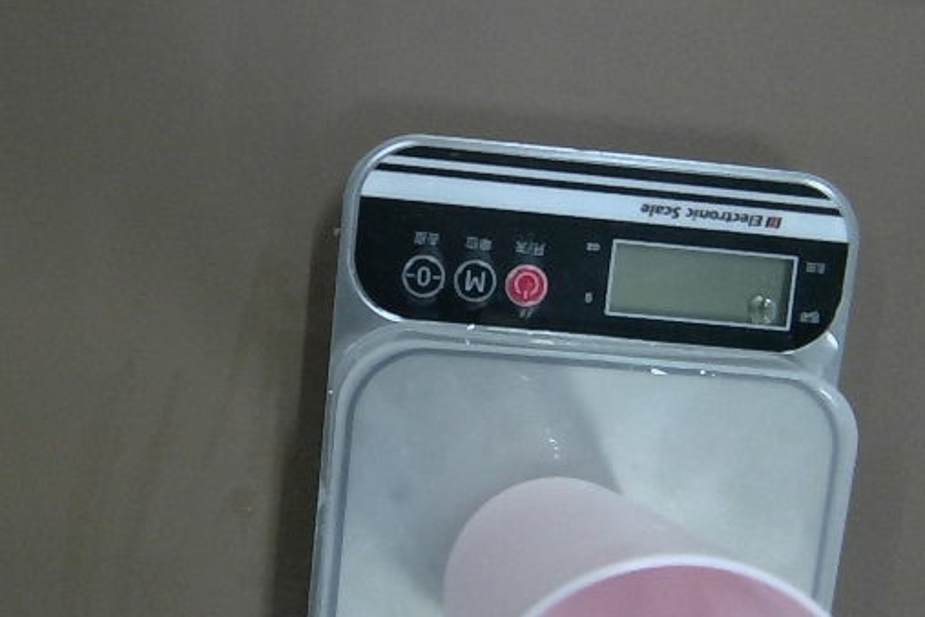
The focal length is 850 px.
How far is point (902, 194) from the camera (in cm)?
26.5
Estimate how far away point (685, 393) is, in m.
0.229
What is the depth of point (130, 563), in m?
0.262
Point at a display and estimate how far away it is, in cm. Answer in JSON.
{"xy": [701, 282], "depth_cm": 24.1}
